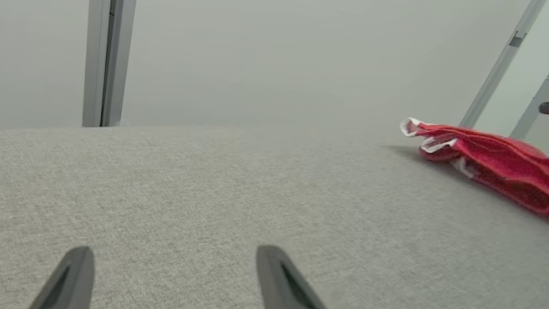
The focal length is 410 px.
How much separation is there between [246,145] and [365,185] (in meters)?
0.098

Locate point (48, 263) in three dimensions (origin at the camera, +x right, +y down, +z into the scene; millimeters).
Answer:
(-92, 45, 155)

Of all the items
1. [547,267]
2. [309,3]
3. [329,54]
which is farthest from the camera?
[329,54]

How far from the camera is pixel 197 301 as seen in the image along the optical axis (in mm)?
163

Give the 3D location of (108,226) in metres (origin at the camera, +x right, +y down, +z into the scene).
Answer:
(-0.079, 0.035, 0.189)

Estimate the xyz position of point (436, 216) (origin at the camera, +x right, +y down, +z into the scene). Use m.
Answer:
(0.111, 0.045, 0.318)

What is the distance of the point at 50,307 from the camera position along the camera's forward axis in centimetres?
7.3

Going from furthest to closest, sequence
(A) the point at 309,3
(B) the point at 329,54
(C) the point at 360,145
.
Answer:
(B) the point at 329,54 → (A) the point at 309,3 → (C) the point at 360,145

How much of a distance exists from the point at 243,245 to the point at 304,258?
3.2 centimetres

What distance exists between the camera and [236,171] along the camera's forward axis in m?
0.294

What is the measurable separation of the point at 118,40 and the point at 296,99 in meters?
0.375

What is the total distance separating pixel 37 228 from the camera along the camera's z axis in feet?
0.564

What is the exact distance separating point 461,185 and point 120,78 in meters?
0.460

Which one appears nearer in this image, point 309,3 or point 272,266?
point 272,266

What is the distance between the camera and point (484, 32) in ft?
3.385

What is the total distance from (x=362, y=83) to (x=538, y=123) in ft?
1.376

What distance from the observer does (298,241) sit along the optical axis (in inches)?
9.02

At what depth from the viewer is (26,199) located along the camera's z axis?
0.627 ft

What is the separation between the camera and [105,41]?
56.3 centimetres

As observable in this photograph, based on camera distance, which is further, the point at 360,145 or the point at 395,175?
the point at 360,145

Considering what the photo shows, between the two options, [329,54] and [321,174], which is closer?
[321,174]

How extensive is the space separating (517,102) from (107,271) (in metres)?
1.106

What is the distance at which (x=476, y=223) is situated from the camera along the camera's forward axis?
33.0cm
